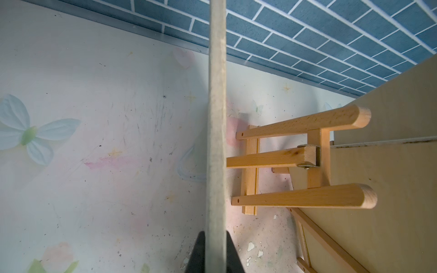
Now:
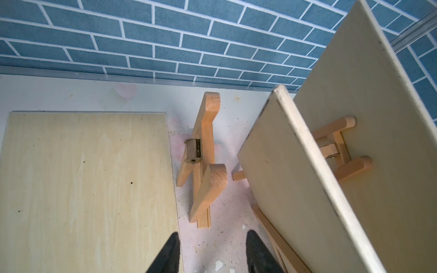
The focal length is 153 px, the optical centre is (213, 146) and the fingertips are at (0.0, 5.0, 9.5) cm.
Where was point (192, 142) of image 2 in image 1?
[308, 149]
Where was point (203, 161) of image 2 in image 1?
[321, 170]
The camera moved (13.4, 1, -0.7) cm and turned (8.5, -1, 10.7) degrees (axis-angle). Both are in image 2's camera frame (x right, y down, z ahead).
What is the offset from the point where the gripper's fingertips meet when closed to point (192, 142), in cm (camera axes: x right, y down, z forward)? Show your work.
In image 1: (308, 149)
Lens distortion: small
Without the rotation = (308, 149) rotated by (-8.5, 1, -10.7) degrees = (313, 154)
Disparity in x = 313 - 192 = 121 px
Pixels from centre = 313 - 213 = 100 px
Depth = (focal length · move right - pixels from centre · move ahead) / disparity = (153 · 13.4 - 100 · (-0.7)) / 121 = (2050.2 - (-70)) / 121 = 2120.2 / 121 = 17.5 cm
Right of the camera = (x - centre x) · depth / focal length = (192 - 213) · 17.5 / 153 = -2.4 cm
Down from the camera = (y - centre y) · depth / focal length = (142 - 146) · 17.5 / 153 = -0.5 cm
Offset = (right, down, depth) - fingertips = (-2.4, -0.5, 17.5) - (0.0, 5.0, 9.5) = (-2.4, -5.5, 8.0) cm
Between the fingers? no
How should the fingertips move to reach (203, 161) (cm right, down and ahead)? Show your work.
In image 1: (321, 170)
Lens distortion: small
Without the rotation = (321, 170) rotated by (-8.5, 1, -10.7) degrees = (333, 172)
Disparity in x = 333 - 203 = 130 px
Pixels from centre = 333 - 213 = 120 px
Depth = (focal length · move right - pixels from centre · move ahead) / disparity = (153 · 13.4 - 120 · (-0.7)) / 130 = (2050.2 - (-84)) / 130 = 2134.2 / 130 = 16.4 cm
Right of the camera = (x - centre x) · depth / focal length = (203 - 213) · 16.4 / 153 = -1.1 cm
Down from the camera = (y - centre y) · depth / focal length = (161 - 146) · 16.4 / 153 = 1.6 cm
Offset = (right, down, depth) - fingertips = (-1.1, 1.6, 16.4) - (0.0, 5.0, 9.5) = (-1.1, -3.4, 6.9) cm
Between the fingers? no
